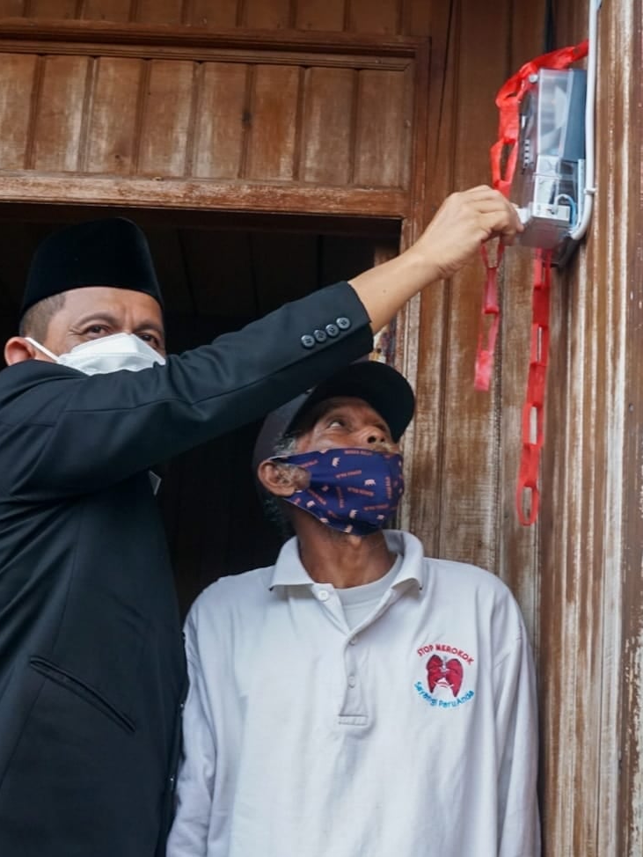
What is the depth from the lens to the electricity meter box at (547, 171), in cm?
217.2
